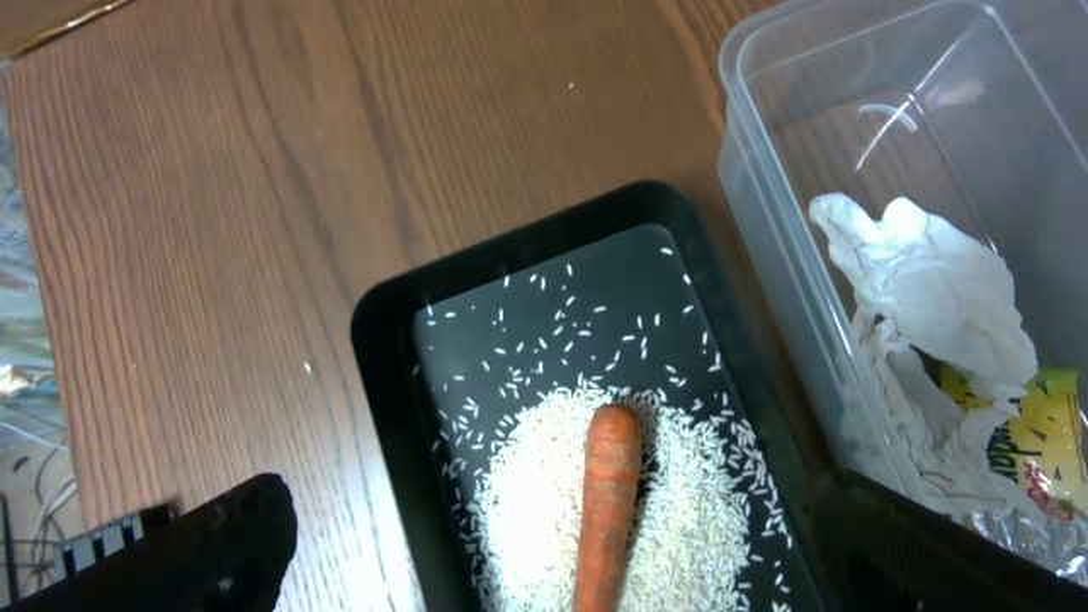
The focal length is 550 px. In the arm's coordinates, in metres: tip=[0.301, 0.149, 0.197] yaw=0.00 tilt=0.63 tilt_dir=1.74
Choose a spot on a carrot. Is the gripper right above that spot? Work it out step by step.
Carrot: pixel (614, 442)
Where the gripper would land: (590, 436)
Offset right in the image ~ 0.011 m
Offset up in the image ~ -0.003 m
Image right, in the arm's axes = (cos(yaw), sin(yaw)) = (cos(0.00), sin(0.00)) = (1.000, 0.000)
Image up, in the arm's axes = (-sin(yaw), cos(yaw)) = (0.000, 1.000)
Move = offset right * image right + offset up * image up = 0.011 * (1.000, 0.000) + (-0.003) * (0.000, 1.000) = (0.011, -0.003) m
New position = tip + move = (0.301, 0.149) + (0.011, -0.003) = (0.312, 0.146) m
Distance to move = sqrt(0.011**2 + (-0.003)**2) = 0.011 m
Lined up (within 0.02 m)? 0.011 < 0.02, so yes
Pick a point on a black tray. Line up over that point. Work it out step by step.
Black tray: pixel (629, 240)
Where the gripper would land: (590, 436)
Offset right in the image ~ 0.021 m
Offset up in the image ~ 0.105 m
Image right, in the arm's axes = (cos(yaw), sin(yaw)) = (cos(0.00), sin(0.00)) = (1.000, 0.000)
Image up, in the arm's axes = (-sin(yaw), cos(yaw)) = (0.000, 1.000)
Move = offset right * image right + offset up * image up = 0.021 * (1.000, 0.000) + 0.105 * (0.000, 1.000) = (0.021, 0.105) m
New position = tip + move = (0.301, 0.149) + (0.021, 0.105) = (0.322, 0.254) m
Distance to move = sqrt(0.021**2 + 0.105**2) = 0.107 m
Lined up to begin with (within 0.02 m)? 0.107 >= 0.02, so no
